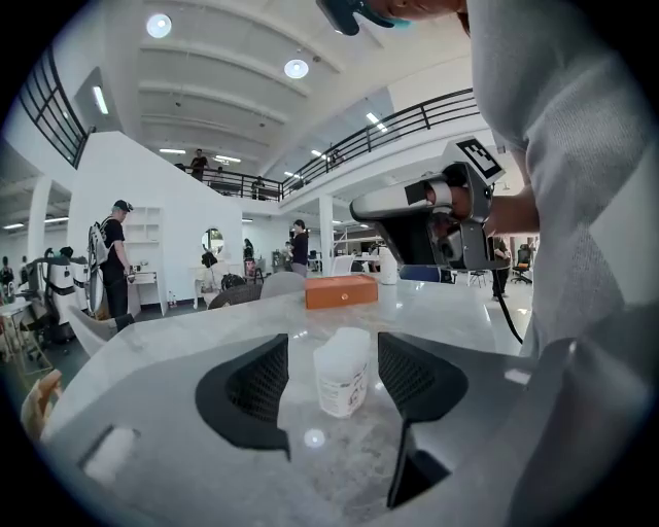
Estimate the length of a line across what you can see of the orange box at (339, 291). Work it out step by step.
Actual span ≈ 23.5 cm
Endpoints: (306, 294), (377, 289)
Apparent span = √((377 − 306)² + (294 − 289)²) = 71 px
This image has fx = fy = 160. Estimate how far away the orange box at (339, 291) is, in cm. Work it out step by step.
Depth = focal length × actual span / apparent span = 160 × 23.5 / 71 = 53.0 cm
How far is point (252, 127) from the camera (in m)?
4.666
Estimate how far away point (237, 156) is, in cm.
592.0
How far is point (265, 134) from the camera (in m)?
5.227
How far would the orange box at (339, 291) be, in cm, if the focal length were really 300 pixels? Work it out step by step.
Depth = focal length × actual span / apparent span = 300 × 23.5 / 71 = 99.3 cm
